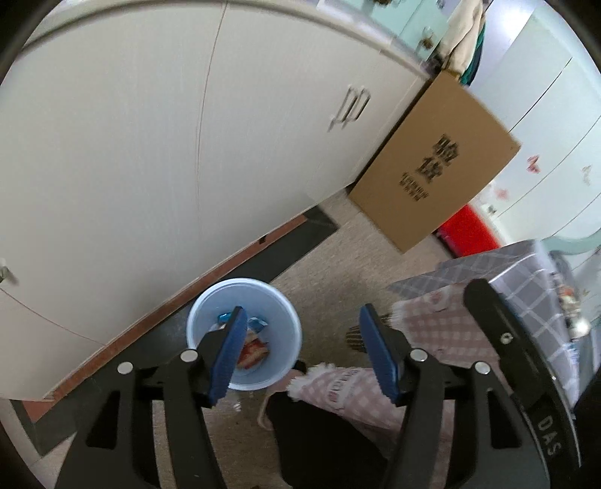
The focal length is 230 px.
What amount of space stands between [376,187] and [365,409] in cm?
102.1

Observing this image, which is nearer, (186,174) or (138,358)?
(186,174)

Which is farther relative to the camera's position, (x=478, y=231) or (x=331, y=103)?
(x=478, y=231)

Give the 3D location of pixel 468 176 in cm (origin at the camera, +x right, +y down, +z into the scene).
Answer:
(69.1, -31.0, 74.1)

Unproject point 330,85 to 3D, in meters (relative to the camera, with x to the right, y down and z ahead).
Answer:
(0.056, -0.324, 0.365)

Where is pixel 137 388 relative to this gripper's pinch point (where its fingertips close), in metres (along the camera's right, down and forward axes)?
(-0.056, 0.011, -0.078)

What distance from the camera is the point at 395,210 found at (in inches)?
41.80

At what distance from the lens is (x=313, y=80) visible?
12.77 inches

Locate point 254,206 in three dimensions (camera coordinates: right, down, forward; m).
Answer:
(-0.122, -0.116, 0.577)

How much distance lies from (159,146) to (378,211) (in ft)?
3.514

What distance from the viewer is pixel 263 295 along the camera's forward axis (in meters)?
0.543

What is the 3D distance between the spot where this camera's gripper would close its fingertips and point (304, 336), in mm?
678

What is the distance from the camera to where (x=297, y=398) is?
0.386m

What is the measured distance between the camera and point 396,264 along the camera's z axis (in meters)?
1.103

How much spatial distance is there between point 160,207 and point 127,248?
0.096 m

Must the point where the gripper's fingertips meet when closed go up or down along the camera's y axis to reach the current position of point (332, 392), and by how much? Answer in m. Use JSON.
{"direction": "down", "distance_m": 0.178}

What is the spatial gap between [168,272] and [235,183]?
270mm

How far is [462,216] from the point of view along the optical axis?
113.0 cm

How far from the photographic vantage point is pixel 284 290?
821mm

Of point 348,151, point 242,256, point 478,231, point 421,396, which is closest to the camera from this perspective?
point 421,396

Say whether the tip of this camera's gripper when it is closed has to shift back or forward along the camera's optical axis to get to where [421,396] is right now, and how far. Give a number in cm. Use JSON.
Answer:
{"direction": "back", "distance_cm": 7.8}

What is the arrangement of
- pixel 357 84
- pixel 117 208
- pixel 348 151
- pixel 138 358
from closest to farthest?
pixel 117 208, pixel 357 84, pixel 138 358, pixel 348 151

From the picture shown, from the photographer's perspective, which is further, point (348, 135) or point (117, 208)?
point (348, 135)

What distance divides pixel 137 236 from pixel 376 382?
1.393ft

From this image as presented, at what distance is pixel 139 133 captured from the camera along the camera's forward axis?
18.8cm

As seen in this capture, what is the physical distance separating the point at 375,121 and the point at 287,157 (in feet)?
1.329

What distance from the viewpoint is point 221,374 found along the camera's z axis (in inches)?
2.89
